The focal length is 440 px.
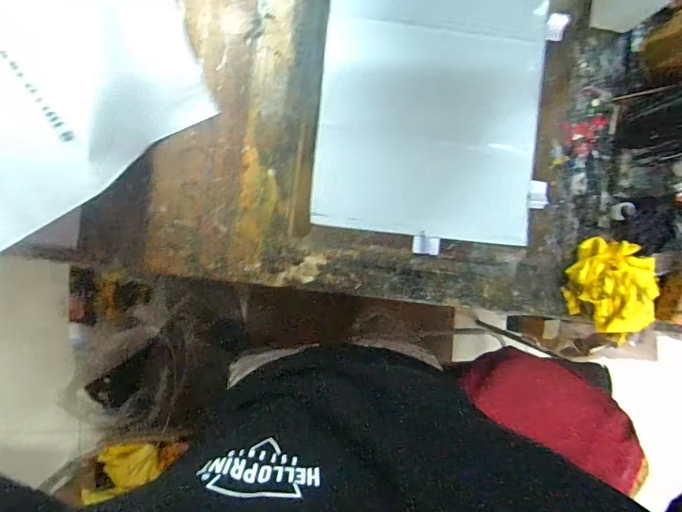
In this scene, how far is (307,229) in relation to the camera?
0.67 m

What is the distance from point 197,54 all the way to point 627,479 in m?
1.13

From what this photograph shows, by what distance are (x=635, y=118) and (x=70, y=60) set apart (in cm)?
76.6

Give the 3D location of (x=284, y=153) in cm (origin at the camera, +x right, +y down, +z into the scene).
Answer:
(-8.7, -15.4, 65.8)

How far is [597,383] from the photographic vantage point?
39.60 inches

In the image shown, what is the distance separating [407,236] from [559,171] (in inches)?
10.20

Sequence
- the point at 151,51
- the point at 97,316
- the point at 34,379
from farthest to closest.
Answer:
the point at 34,379, the point at 97,316, the point at 151,51

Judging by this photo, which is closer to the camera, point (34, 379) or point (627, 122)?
point (627, 122)

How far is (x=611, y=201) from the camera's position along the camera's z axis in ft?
2.33

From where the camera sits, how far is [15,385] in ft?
4.69

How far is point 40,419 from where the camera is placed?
147.0 centimetres

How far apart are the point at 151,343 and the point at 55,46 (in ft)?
3.30

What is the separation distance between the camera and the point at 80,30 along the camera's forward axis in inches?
18.81

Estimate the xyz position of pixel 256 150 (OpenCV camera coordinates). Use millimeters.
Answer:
(-129, -158, 651)

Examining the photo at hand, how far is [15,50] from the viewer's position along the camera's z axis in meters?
0.46

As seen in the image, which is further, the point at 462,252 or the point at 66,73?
the point at 462,252

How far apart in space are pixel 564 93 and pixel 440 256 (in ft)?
1.04

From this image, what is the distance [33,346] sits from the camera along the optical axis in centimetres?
145.5

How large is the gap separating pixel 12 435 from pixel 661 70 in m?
1.96

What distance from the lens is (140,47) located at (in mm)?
536

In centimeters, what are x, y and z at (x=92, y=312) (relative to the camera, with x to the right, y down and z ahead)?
(-49.8, 11.2, 84.1)

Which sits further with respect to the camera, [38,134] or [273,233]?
[273,233]

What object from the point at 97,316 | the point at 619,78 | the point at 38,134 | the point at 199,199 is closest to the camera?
the point at 38,134
